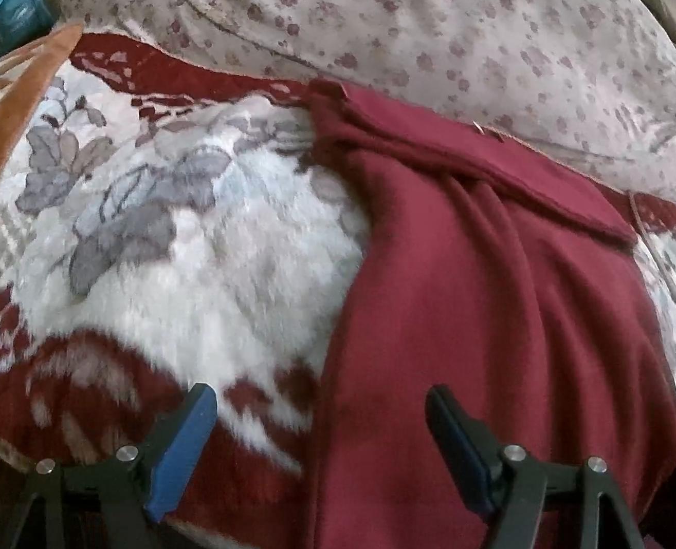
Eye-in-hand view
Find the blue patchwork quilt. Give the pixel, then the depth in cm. no blue patchwork quilt in this image
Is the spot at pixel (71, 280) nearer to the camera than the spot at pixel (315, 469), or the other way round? the spot at pixel (315, 469)
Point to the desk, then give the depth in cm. not found
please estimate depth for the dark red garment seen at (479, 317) around 16.0 cm
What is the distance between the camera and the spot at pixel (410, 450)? around 12.3 cm
